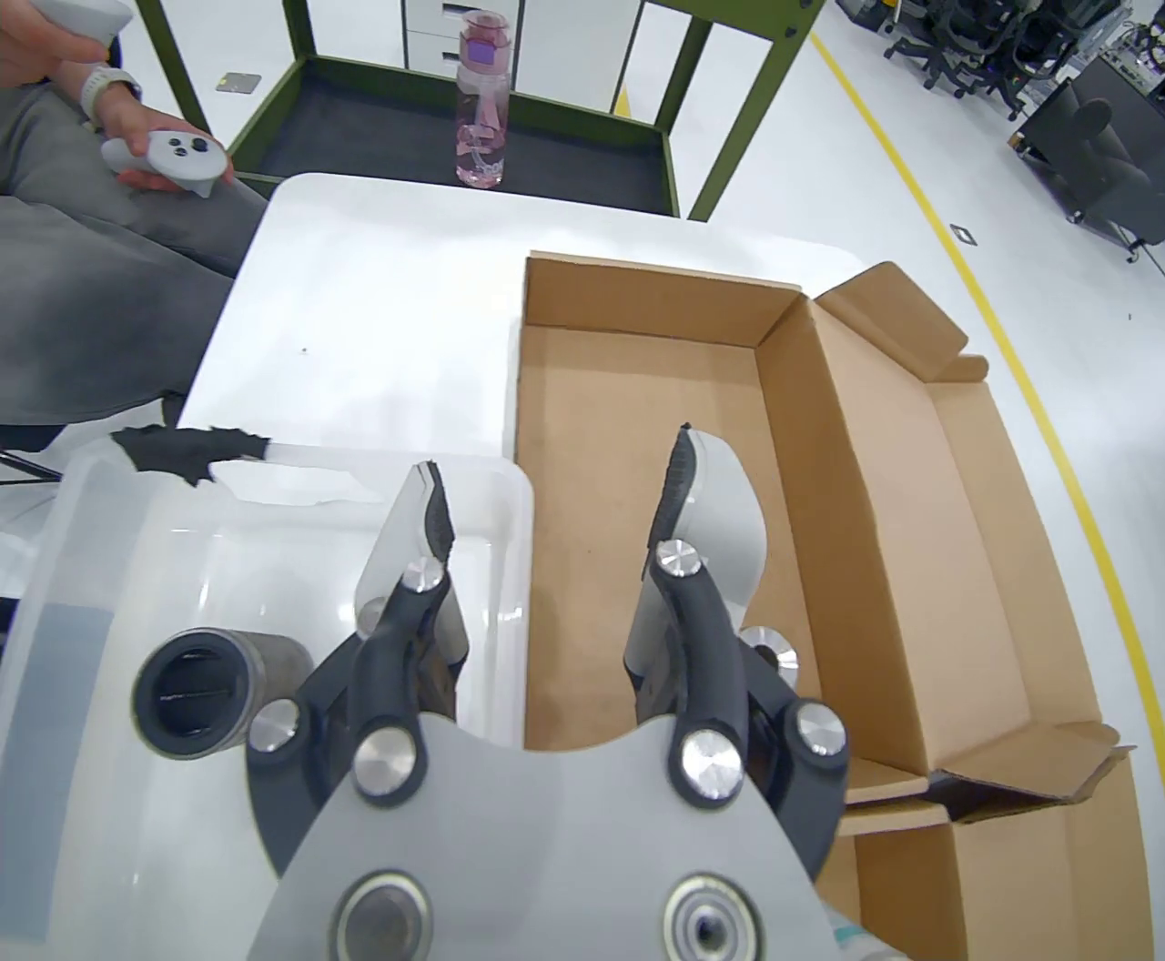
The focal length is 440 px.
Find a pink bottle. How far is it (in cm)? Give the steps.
Pixel: (479, 107)
Edges: (457, 97), (508, 101)
Size in the image = sqrt((508 - 457)^2 + (101 - 97)^2) = 51 px
True size: about 7.2 cm
Distance = focal length * true size / size in the image = 440 * 7.2 / 51 = 62.1 cm
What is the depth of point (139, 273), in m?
0.359
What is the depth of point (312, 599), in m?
0.254
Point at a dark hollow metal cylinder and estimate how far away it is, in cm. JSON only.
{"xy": [195, 693], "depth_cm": 17.6}
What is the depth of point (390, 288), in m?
0.353
